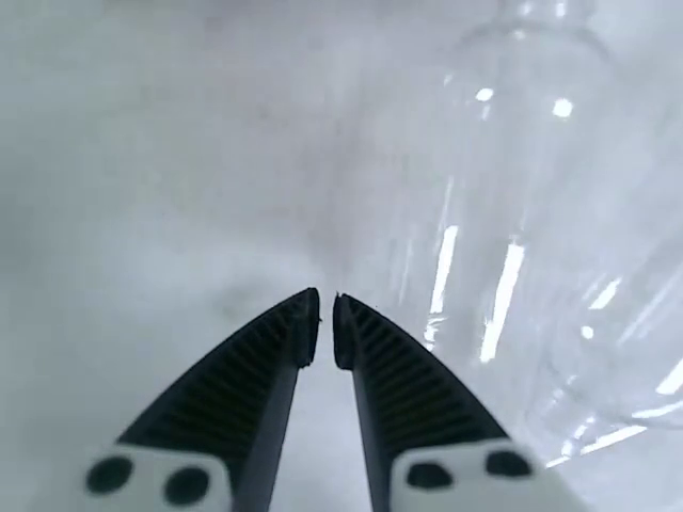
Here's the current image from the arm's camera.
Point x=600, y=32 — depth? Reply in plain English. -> Looking through the camera, point x=600, y=32 is about 12.4 centimeters away.
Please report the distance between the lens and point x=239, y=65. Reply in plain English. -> Point x=239, y=65 appears at a camera distance of 12.8 centimeters.
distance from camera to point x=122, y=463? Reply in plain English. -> From where the picture was taken, point x=122, y=463 is about 7.5 centimeters away.
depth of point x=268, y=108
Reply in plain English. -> The z-distance from the camera to point x=268, y=108 is 13.0 centimeters.
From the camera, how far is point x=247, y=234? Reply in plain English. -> Point x=247, y=234 is at a depth of 14.3 centimeters.
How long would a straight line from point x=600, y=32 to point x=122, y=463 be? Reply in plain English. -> distance from point x=600, y=32 to point x=122, y=463 is roughly 14.3 centimeters
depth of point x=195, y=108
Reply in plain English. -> Point x=195, y=108 sits 13.1 centimeters from the camera.
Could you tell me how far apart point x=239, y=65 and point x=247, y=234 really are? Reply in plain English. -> The straight-line distance between point x=239, y=65 and point x=247, y=234 is 4.6 centimeters.
